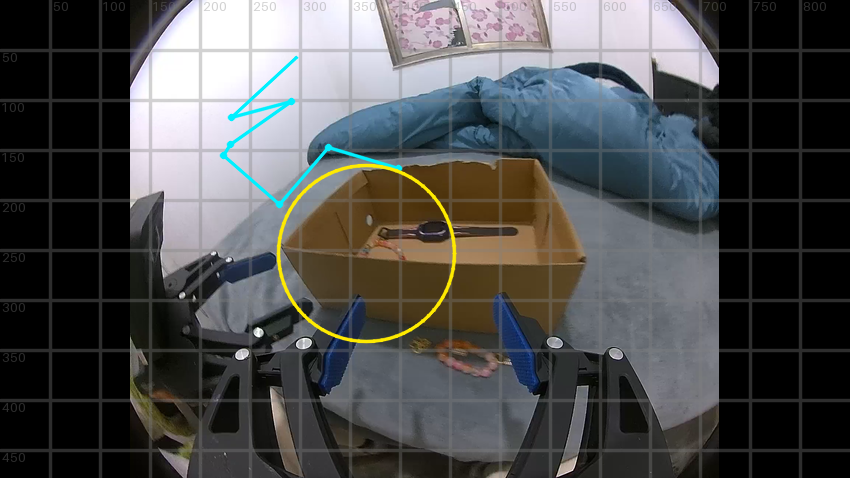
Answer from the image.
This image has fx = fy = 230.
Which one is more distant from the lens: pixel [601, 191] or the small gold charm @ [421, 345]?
Pixel [601, 191]
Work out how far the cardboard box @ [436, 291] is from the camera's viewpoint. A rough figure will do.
~0.19m
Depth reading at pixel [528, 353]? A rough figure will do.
~0.07m
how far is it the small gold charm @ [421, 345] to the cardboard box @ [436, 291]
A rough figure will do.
~0.08m
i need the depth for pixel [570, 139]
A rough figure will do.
~0.36m
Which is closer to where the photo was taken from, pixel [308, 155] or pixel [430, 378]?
Pixel [430, 378]
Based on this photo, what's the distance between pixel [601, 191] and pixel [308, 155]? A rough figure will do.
~1.24m
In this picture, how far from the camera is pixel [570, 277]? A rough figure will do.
~0.14m
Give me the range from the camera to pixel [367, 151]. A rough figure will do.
~0.83m
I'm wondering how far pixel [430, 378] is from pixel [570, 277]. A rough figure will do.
~0.16m
